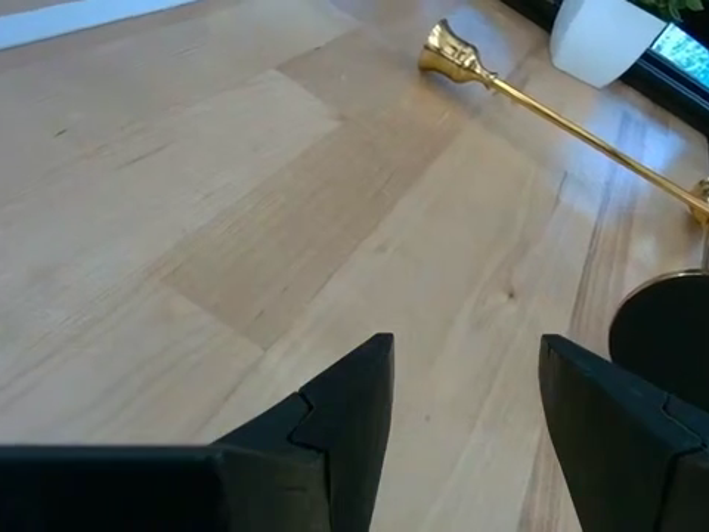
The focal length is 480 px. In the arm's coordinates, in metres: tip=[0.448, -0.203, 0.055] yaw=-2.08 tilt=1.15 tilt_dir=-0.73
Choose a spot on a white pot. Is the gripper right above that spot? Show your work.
White pot: at (604, 31)
Going straight down, the gripper lands at: (375, 444)
Offset right in the picture ≈ 0.142 m
Offset up in the picture ≈ 0.335 m
Picture right, in the arm's axes = (cos(yaw), sin(yaw)) = (cos(-2.08), sin(-2.08)) = (-0.487, -0.873)
Picture up, in the arm's axes = (-sin(yaw), cos(yaw)) = (0.873, -0.487)
Move = offset right × picture right + offset up × picture up = 0.142 × (-0.487, -0.873) + 0.335 × (0.873, -0.487) = (0.223, -0.287) m
New position = tip + move = (0.448, -0.203) + (0.223, -0.287) = (0.671, -0.490) m
Length of the move = √(0.223² + (-0.287)²) = 0.363 m
Lined up (within 0.02 m)? 0.363 ≥ 0.02, so no
